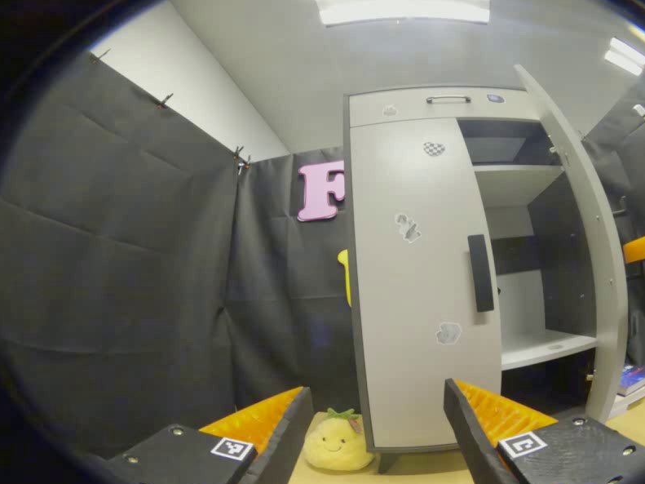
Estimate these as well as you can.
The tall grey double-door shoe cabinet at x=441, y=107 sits 520 mm from the camera.
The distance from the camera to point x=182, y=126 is 954 mm.
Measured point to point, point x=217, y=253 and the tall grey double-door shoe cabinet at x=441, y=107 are 1065 mm apart.
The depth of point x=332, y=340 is 1012 mm.
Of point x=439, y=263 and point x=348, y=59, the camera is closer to point x=439, y=263.
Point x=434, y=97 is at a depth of 525 mm.
